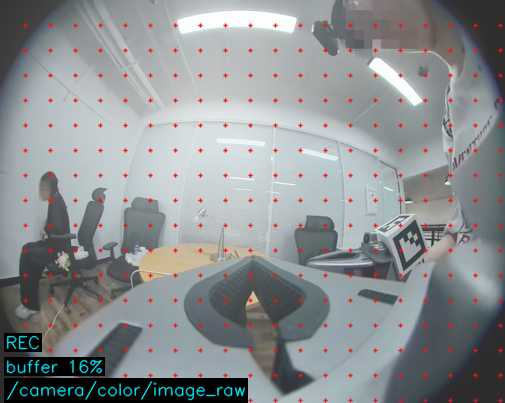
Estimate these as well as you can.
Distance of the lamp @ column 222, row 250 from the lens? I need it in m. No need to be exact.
0.8 meters
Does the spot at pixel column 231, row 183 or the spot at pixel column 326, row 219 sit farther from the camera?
the spot at pixel column 231, row 183
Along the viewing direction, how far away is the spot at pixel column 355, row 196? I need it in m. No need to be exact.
1.5 meters
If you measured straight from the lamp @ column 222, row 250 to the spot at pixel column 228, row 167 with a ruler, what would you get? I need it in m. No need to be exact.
1.0 meters
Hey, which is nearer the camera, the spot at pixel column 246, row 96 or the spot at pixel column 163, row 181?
the spot at pixel column 163, row 181
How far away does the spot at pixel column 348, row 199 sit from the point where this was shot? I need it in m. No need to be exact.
1.5 meters
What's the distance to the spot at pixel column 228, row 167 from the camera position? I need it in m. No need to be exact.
1.4 meters
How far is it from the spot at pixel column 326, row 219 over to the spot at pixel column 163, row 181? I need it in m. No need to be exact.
2.1 meters
